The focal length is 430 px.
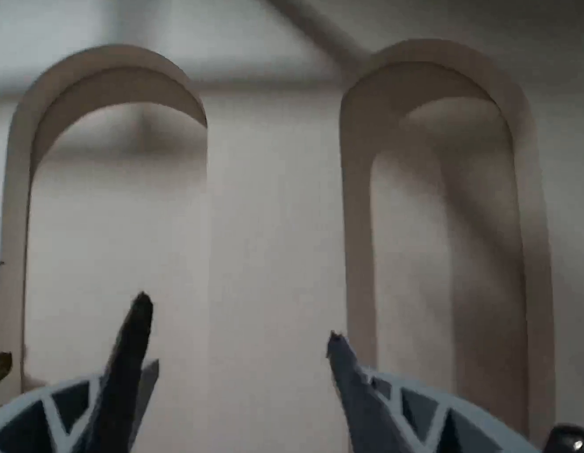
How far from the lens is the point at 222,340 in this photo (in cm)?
146.4

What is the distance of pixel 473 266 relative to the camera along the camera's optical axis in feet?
5.83

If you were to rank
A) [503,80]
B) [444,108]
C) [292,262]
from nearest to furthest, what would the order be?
[292,262] < [503,80] < [444,108]

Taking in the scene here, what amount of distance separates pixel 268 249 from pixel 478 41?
47.11 inches

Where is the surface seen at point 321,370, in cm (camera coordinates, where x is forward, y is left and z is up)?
(147.4, -10.7, -49.7)

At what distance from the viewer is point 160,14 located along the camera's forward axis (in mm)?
1652

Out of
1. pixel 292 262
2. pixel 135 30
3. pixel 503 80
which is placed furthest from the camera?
pixel 503 80

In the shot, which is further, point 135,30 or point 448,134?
point 448,134

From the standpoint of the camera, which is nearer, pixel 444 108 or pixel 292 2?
pixel 292 2

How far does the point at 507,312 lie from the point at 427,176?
644 millimetres

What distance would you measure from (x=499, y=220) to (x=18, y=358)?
2.06m

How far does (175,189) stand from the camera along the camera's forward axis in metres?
1.73

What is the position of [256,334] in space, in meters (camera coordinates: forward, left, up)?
(1.478, 0.119, -0.378)

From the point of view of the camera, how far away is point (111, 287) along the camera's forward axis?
1.65m

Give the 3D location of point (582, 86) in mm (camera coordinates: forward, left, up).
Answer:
(1736, -1215, 583)

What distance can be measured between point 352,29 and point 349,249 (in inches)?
34.26

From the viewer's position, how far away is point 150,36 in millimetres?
1632

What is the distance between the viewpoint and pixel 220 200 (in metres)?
1.55

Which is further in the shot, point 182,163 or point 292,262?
point 182,163

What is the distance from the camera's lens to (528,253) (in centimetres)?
174.5

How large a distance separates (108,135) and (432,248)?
1.43 m

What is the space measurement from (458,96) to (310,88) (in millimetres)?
700

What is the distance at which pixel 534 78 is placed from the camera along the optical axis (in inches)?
67.84
